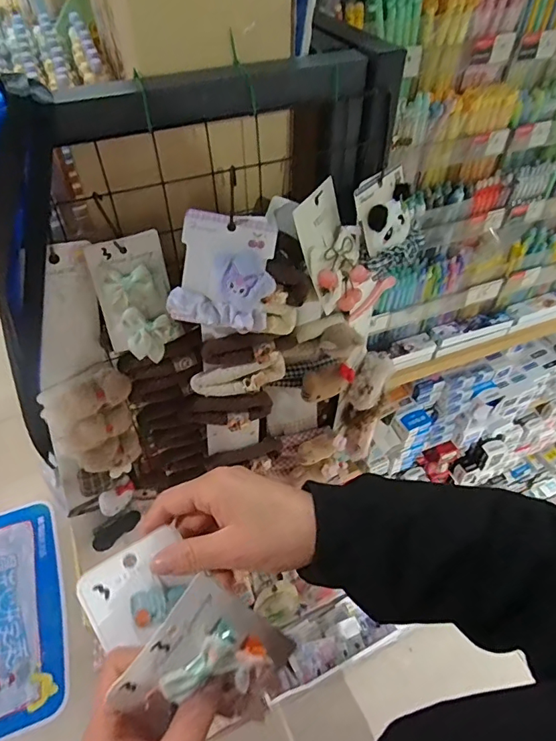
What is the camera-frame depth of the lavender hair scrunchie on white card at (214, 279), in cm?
42.5
